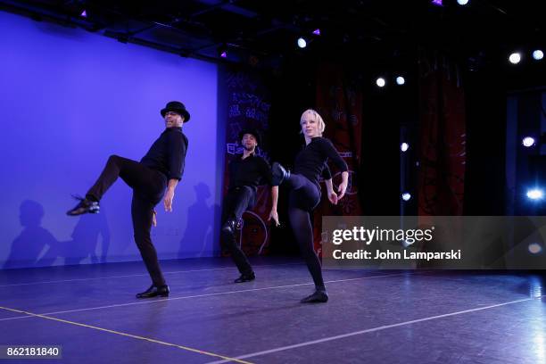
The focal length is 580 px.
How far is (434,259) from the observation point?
9.00 m

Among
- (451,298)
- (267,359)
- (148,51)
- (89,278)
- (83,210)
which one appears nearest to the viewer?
(267,359)

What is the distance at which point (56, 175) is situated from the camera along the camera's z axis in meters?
8.23

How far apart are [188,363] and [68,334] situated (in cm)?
100

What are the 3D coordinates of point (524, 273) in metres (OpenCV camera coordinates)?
(3.40, 1.24, 7.78)

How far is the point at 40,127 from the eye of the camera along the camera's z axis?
26.5 feet

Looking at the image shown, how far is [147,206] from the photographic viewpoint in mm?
4820

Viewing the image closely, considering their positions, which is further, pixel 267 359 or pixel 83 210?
pixel 83 210

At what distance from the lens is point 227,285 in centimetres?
591

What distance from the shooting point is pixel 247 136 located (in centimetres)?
636

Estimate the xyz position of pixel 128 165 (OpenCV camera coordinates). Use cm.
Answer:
(-110, -13, 441)

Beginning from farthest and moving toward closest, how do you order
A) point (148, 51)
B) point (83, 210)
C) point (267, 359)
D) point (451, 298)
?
point (148, 51)
point (451, 298)
point (83, 210)
point (267, 359)

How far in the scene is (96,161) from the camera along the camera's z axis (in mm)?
8656

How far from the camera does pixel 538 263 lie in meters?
8.73

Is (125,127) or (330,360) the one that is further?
(125,127)

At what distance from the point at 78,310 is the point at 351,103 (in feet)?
23.0

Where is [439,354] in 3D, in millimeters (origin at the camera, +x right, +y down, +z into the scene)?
(863, 896, 2984)

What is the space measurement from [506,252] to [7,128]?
7.59 metres

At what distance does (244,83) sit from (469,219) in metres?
4.64

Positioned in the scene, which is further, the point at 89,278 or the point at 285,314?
the point at 89,278

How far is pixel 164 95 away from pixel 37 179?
2557 millimetres

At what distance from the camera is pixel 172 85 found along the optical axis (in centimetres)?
970

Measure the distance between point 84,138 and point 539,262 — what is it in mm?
7097
